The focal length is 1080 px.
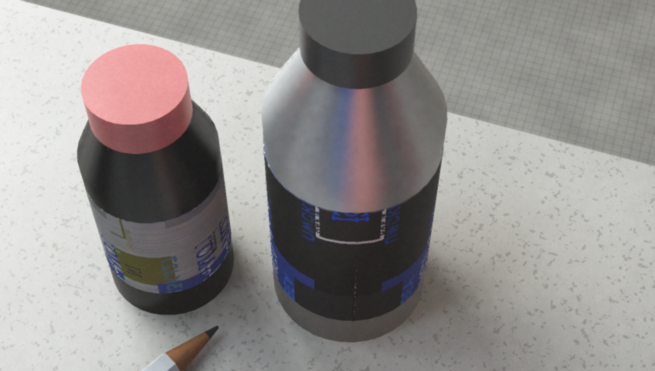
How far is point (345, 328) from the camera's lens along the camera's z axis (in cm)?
35.4

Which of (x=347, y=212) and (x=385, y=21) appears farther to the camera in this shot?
(x=347, y=212)

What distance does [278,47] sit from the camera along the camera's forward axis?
4.321 feet

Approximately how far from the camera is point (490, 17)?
53.05 inches

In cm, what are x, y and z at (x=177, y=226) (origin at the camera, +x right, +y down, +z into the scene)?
(-4.5, 1.2, 32.7)

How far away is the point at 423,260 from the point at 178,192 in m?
0.084

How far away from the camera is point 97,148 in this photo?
12.25 inches

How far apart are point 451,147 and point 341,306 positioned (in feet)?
0.316

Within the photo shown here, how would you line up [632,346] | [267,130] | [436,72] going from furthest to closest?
[436,72], [632,346], [267,130]

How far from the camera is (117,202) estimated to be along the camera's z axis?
31.6cm

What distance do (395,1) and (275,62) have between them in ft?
3.400

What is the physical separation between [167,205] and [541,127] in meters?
0.975

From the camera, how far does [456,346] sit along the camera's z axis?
36.1 cm

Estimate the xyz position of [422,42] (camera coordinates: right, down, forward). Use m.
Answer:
(0.117, -0.175, 1.323)

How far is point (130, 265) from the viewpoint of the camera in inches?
13.59

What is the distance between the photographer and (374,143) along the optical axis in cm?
28.4

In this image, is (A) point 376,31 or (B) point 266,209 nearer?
(A) point 376,31

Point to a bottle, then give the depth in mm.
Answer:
(154, 181), 311 mm
